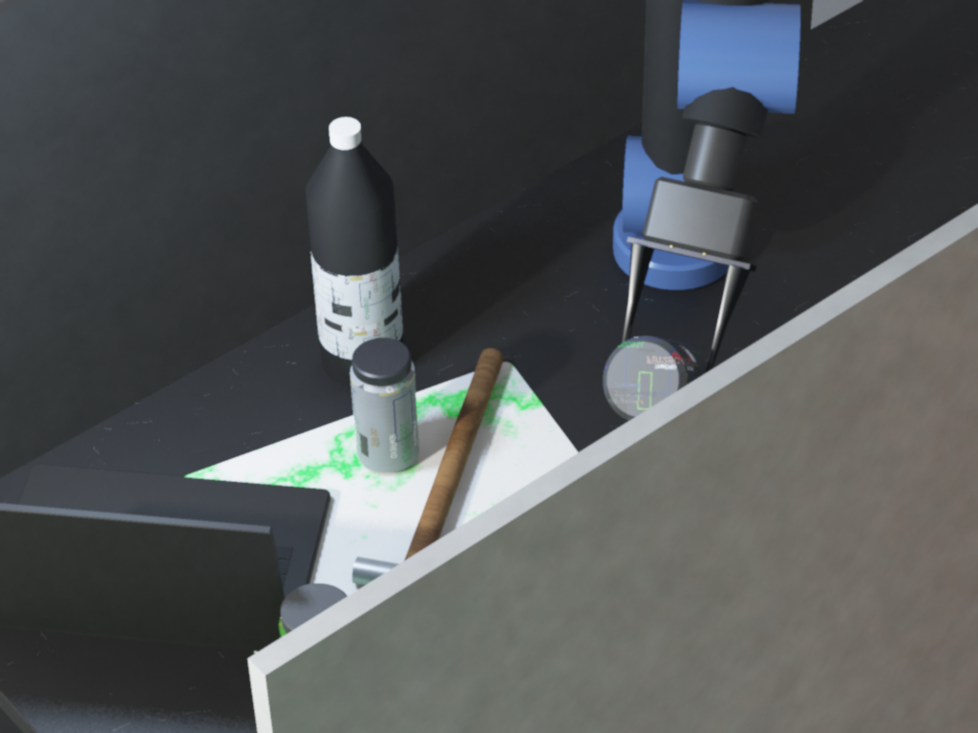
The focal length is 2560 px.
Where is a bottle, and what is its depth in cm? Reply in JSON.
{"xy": [352, 250], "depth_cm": 255.5}
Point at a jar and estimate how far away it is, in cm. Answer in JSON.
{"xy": [384, 405], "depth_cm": 252.0}
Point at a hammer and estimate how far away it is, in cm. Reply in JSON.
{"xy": [446, 468], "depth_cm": 256.1}
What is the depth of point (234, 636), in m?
2.408
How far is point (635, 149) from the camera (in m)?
2.735
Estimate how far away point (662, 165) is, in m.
2.717
